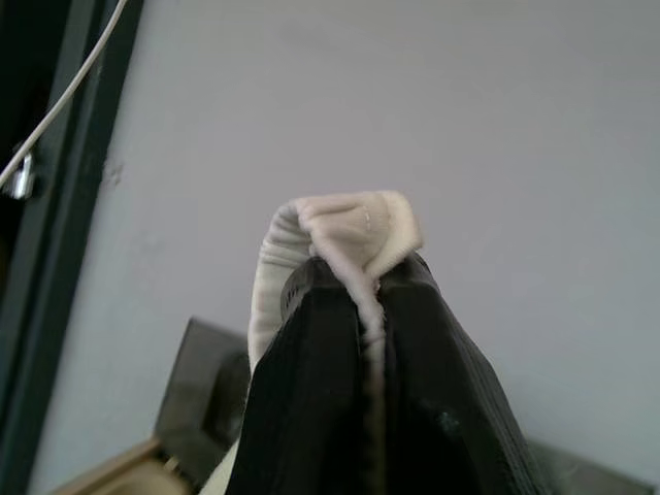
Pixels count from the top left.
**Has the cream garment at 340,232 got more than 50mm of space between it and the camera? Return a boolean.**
true

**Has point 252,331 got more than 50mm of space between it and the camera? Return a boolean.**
true

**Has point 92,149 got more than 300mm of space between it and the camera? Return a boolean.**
true

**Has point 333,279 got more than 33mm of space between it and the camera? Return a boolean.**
true

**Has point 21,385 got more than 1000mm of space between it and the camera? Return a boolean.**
false

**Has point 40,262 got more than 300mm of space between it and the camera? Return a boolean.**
true

